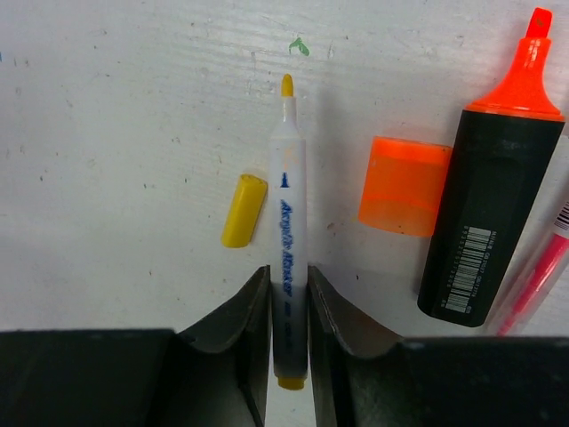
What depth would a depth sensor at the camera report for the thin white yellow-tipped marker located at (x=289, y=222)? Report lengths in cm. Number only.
11.7
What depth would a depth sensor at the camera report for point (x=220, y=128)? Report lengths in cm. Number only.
14.7
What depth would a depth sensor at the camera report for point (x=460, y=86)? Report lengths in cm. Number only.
11.4
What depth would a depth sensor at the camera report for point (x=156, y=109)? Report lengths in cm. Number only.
15.4
